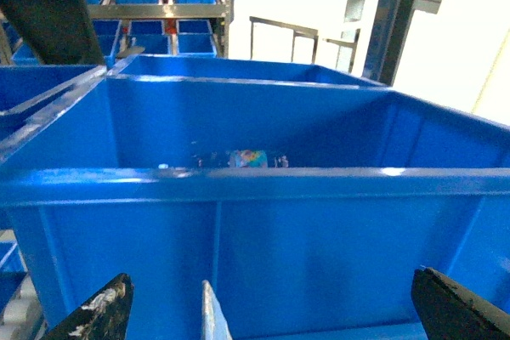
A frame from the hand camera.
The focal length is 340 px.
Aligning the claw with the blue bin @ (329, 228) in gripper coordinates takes 1.9 inches to the right and 2.5 inches down.
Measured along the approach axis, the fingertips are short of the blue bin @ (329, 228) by 4.7 inches.
